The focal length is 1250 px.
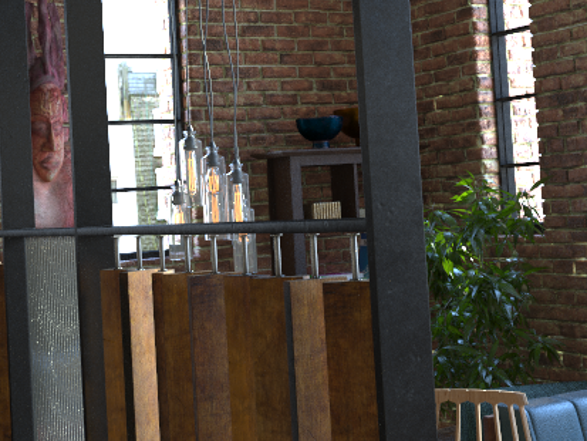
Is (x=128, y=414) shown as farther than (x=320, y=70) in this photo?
No

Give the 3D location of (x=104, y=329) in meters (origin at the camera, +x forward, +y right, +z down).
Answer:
(1.62, -0.24, 0.14)

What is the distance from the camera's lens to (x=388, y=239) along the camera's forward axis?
3.39ft

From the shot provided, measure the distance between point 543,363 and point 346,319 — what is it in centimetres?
456

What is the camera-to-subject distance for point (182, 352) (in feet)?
4.61

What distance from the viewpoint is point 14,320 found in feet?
6.47

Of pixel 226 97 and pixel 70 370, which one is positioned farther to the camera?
pixel 226 97

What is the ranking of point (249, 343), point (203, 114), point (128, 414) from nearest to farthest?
point (249, 343) < point (128, 414) < point (203, 114)

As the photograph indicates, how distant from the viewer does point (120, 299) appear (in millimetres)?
1517

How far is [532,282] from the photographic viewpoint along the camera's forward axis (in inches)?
205

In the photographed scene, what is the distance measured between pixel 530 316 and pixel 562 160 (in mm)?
731

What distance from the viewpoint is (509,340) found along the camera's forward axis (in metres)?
5.30

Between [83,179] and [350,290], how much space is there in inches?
26.4

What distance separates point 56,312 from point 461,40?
4.28 meters

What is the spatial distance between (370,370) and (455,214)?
4.96 m

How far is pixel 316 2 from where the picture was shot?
20.2 ft

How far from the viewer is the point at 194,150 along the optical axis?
413cm

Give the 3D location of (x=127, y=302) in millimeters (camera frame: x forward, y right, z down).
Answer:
(1510, -197, 96)

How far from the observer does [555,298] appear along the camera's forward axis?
5.40 m

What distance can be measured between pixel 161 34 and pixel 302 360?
4903 mm

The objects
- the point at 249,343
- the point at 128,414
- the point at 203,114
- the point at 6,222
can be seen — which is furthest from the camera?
the point at 203,114

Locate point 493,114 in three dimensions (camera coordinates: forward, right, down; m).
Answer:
(5.83, 0.94, -0.50)

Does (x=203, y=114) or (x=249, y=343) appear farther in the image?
(x=203, y=114)
